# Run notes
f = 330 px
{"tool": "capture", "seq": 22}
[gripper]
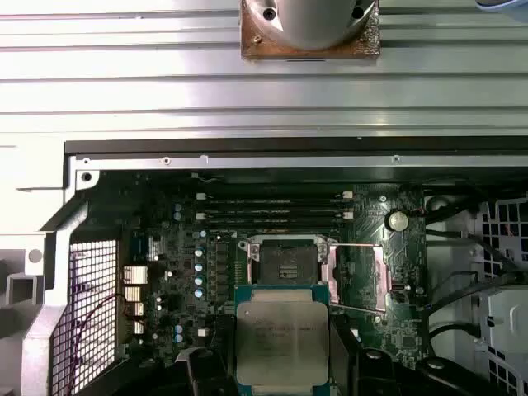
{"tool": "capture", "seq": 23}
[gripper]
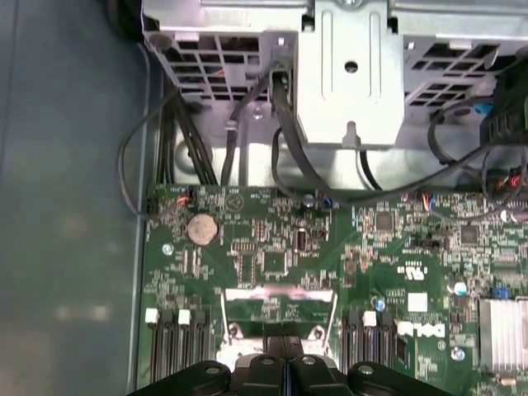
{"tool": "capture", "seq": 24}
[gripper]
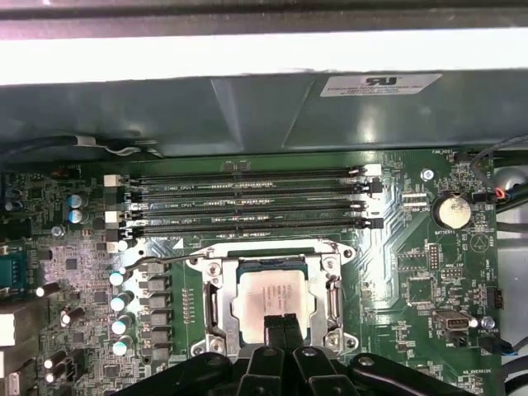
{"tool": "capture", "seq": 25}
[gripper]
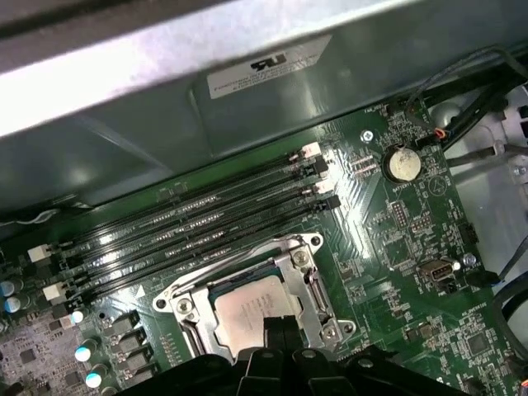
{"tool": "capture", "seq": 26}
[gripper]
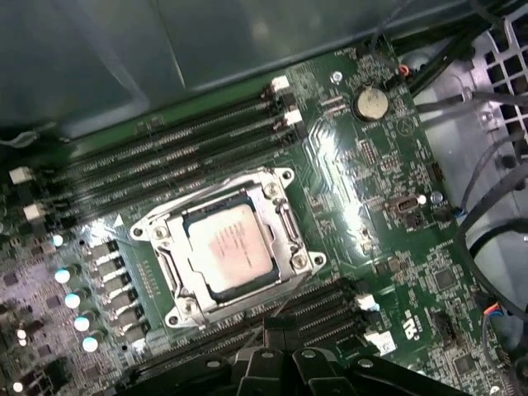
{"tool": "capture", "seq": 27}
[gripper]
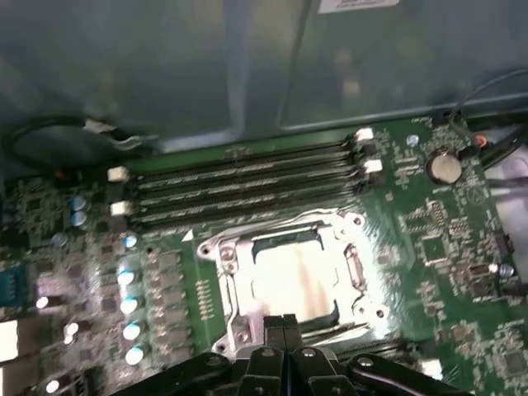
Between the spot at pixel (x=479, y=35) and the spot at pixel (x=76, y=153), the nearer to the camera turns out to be the spot at pixel (x=479, y=35).
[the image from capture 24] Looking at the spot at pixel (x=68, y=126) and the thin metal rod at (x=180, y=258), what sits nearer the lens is the spot at pixel (x=68, y=126).
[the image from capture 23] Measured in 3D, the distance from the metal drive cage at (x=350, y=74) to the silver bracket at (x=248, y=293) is 147 mm.
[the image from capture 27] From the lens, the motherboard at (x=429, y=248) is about 204 mm away.
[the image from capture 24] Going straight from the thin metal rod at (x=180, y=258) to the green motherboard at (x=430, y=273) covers 155 mm.
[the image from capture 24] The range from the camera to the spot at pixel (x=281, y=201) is 199 mm.
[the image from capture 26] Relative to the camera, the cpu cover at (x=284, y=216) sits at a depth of 195 mm.
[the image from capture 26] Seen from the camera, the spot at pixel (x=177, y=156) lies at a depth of 192 mm.
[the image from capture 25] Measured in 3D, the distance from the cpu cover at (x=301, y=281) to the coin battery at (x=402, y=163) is 91 mm.
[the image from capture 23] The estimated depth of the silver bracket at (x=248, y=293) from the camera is 218 mm.
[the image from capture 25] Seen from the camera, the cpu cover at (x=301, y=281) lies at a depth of 184 mm.
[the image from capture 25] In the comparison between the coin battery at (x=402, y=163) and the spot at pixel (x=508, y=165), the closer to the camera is the coin battery at (x=402, y=163).
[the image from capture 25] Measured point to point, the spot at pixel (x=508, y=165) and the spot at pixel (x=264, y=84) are 214 mm apart.
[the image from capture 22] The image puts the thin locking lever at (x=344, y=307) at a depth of 330 mm.
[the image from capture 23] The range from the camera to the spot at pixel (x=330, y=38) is 149 mm.
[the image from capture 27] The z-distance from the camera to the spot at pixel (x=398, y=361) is 184 mm.
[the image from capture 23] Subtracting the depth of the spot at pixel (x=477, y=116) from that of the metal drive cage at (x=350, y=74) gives -96 mm.
